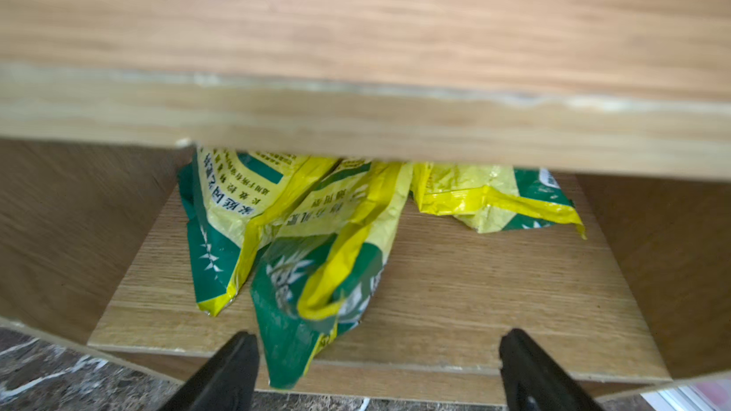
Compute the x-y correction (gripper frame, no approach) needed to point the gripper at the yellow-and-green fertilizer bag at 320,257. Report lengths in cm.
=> You'd move 1.8 centimeters left and 2.4 centimeters up.
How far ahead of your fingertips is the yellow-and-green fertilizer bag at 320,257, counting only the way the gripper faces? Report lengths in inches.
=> Around 0.5 inches forward.
